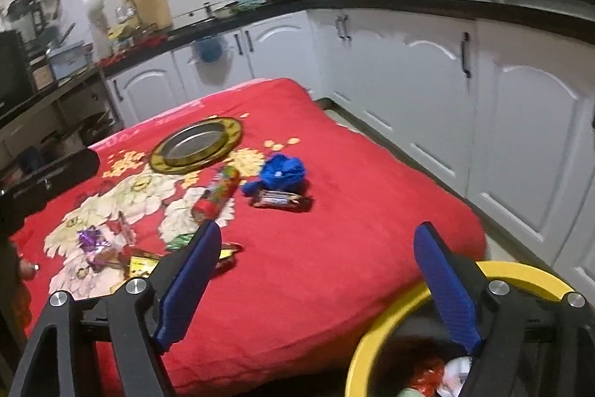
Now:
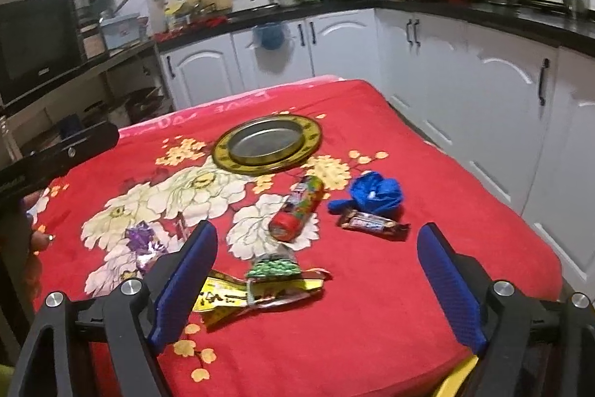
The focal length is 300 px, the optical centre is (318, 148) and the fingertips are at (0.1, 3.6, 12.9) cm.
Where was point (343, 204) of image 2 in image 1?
[254, 185]
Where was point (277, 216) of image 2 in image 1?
[197, 203]
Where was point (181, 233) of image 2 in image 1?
[121, 229]
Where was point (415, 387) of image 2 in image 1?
[325, 345]
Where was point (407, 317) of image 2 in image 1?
[309, 277]
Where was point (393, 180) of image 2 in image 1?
[295, 158]
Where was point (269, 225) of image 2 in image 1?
[192, 212]
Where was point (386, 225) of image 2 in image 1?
[290, 199]
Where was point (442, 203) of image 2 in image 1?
[348, 174]
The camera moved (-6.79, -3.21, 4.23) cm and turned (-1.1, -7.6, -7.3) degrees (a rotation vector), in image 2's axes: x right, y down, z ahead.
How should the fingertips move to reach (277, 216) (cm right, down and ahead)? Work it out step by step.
Match in image 1: (197, 203)
Lens distortion: too large to triangulate
Estimated depth ≈ 33.7 cm
Right of the camera ≈ -4.7 cm
Down from the camera ≈ 7.8 cm
Offset = (right, down, depth) - fingertips = (-4.7, 7.8, 33.7) - (0.1, 3.6, 12.9) = (-4.8, 4.2, 20.8) cm
Would the fingertips close on that exact spot? no
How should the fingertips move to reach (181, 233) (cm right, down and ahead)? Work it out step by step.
Match in image 1: (121, 229)
Lens distortion: noticeable, but triangulation still works here
With the camera's turn undone = (121, 229) rotated by (1.1, 7.6, 7.3) degrees = (167, 196)
Shift in y = 196 - 233 = -37 px
Pixels from centre = 196 - 148 = 48 px
Depth = (focal length * move down - pixels from centre * move ahead) / shift = (300 * (-3.21) - 48 * 4.23) / (-37) = (-963 - 203.04) / (-37) = -1166.04 / (-37) = 31.5 cm
Right of the camera ≈ -16.0 cm
Down from the camera ≈ 9.9 cm
Offset = (right, down, depth) - fingertips = (-16.0, 9.9, 31.5) - (0.1, 3.6, 12.9) = (-16.1, 6.3, 18.6) cm
Would the fingertips close on that exact spot? no
